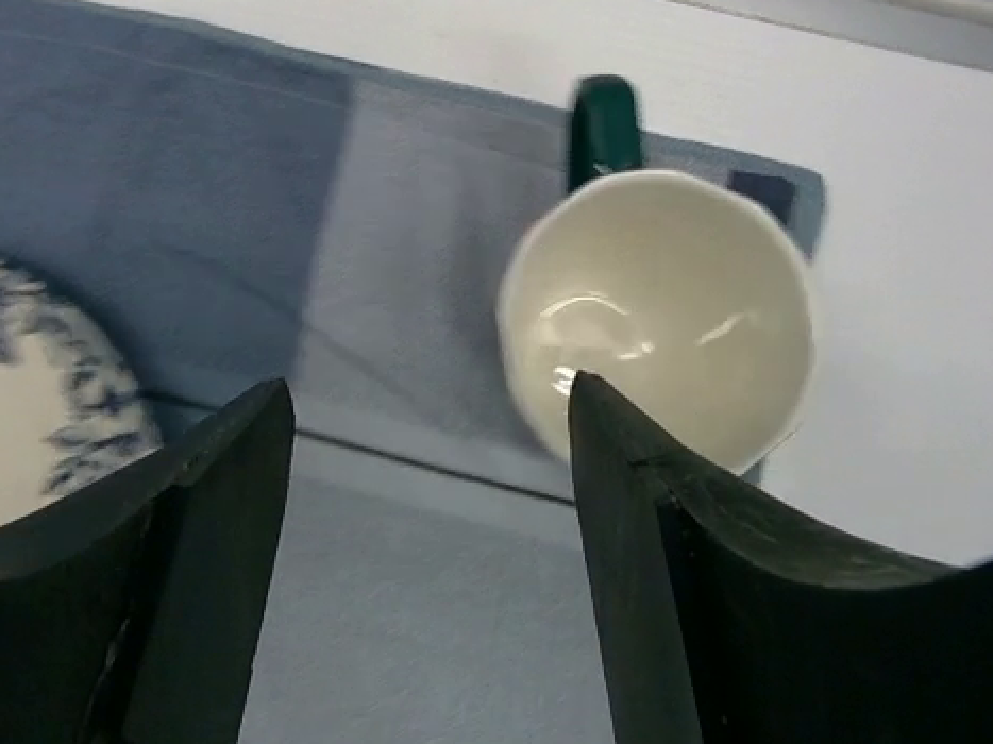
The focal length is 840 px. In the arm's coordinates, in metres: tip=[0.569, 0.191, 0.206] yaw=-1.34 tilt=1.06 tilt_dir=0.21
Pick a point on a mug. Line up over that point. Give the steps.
Mug: pixel (658, 311)
Spot straight below the gripper: (436, 418)
Offset right in the picture ≈ 0.057 m
Offset up in the picture ≈ 0.024 m
Picture right, in the arm's axes = (cos(yaw), sin(yaw)) = (cos(-1.34), sin(-1.34)) = (0.229, -0.973)
Picture up, in the arm's axes = (-sin(yaw), cos(yaw)) = (0.973, 0.229)
Move = offset right * picture right + offset up * picture up = 0.057 * (0.229, -0.973) + 0.024 * (0.973, 0.229) = (0.036, -0.050) m
Goal = tip + move = (0.569, 0.191) + (0.036, -0.050) = (0.605, 0.141) m
Length of the move = sqrt(0.036^2 + (-0.050)^2) = 0.062 m
Lined up before moving (within 0.02 m)? 0.062 >= 0.02, so no
